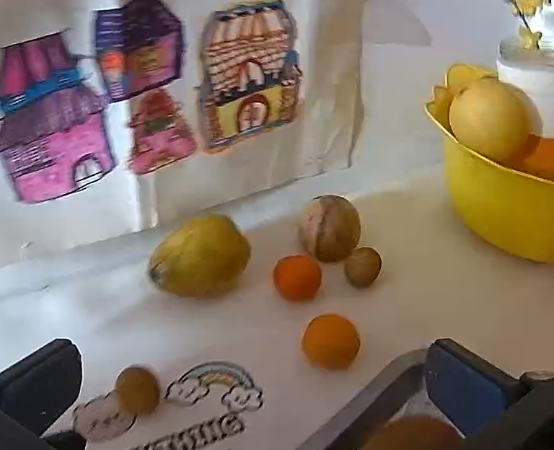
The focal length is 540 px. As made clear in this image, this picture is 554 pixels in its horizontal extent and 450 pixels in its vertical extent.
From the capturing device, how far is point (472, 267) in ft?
1.329

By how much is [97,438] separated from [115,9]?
0.258 metres

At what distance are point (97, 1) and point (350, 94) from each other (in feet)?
0.726

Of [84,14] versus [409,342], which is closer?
[84,14]

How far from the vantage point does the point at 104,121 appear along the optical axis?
13.33 inches

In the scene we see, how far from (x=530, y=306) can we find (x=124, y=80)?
0.327 meters

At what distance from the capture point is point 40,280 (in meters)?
0.383

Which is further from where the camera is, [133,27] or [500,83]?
[500,83]

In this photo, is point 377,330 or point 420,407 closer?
point 420,407

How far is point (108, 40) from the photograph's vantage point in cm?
30.9

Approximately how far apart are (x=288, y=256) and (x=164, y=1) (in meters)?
0.213

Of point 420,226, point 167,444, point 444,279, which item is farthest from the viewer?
point 420,226

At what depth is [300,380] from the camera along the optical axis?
0.329 metres

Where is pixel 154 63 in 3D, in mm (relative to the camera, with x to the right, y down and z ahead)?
(-79, -104, 333)

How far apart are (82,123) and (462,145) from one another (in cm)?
26.0

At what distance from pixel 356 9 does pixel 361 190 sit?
0.555ft

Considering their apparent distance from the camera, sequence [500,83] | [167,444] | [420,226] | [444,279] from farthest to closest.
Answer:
1. [420,226]
2. [444,279]
3. [500,83]
4. [167,444]

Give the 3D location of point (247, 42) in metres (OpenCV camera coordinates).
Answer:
(-0.020, -0.126, 0.360)

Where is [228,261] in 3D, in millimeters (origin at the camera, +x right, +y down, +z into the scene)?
(-33, 25, 366)

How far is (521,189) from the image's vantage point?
341mm

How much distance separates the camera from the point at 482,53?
47.5 cm

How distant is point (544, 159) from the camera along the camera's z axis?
1.178ft

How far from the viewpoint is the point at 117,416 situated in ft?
0.997
